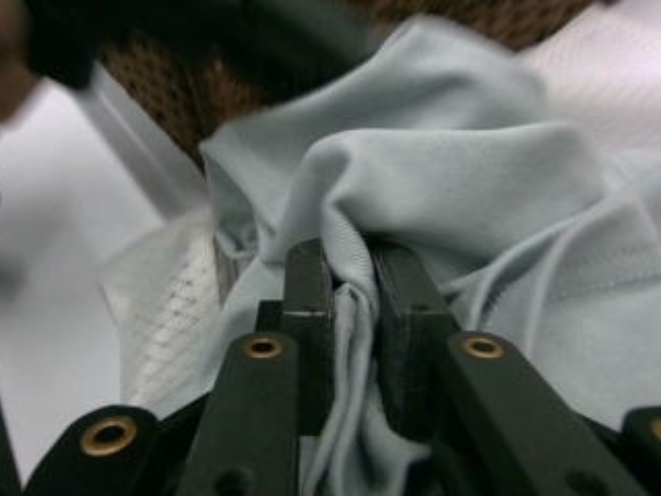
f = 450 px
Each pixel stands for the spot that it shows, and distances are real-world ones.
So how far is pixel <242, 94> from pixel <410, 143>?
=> The distance is about 11.8 centimeters.
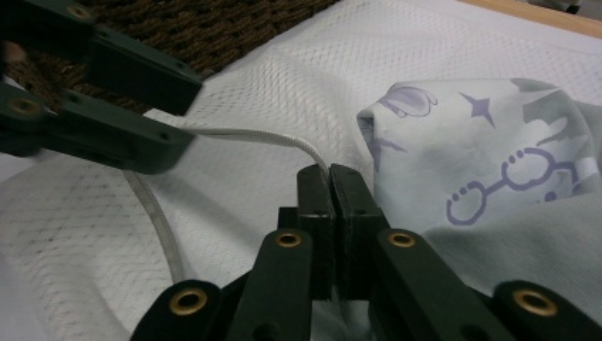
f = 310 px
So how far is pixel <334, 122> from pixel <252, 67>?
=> The distance is about 8.6 centimeters.
